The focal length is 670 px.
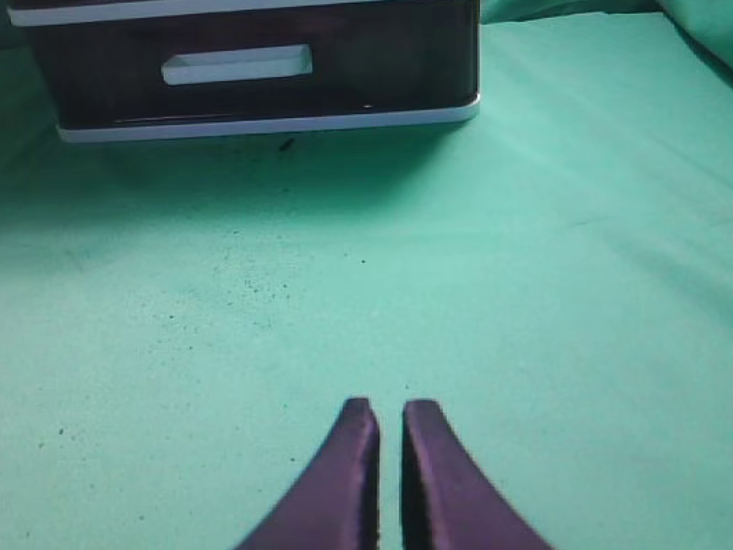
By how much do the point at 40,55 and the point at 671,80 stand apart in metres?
0.45

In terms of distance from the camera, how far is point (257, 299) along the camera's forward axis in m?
0.35

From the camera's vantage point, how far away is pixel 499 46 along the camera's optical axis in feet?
1.83

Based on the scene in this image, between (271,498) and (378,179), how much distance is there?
0.730 feet

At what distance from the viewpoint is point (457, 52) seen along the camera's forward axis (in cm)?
43.9

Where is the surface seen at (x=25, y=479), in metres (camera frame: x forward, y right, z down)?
(0.282, -0.136, 0.082)

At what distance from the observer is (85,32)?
468 mm

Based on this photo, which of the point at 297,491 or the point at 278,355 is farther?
the point at 278,355

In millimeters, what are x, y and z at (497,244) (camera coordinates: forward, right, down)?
(357, 70, -17)

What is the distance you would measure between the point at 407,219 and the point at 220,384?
0.14m

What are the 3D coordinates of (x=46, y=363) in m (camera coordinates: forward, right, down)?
(0.333, -0.153, 0.042)

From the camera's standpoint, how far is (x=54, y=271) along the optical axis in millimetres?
392

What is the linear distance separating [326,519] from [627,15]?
23.57 inches

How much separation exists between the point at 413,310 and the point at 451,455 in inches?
9.18

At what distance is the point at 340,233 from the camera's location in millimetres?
384

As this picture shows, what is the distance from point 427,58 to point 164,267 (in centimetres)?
21.7

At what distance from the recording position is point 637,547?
22.5 centimetres

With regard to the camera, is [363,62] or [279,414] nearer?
[279,414]

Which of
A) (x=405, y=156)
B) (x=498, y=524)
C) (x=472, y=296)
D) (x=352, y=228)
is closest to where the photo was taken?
(x=498, y=524)

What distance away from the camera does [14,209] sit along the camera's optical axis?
45.5 cm

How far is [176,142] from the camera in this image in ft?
1.64

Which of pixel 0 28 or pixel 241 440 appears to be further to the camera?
pixel 0 28

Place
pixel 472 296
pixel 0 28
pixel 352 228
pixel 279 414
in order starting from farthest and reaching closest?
pixel 0 28
pixel 352 228
pixel 472 296
pixel 279 414
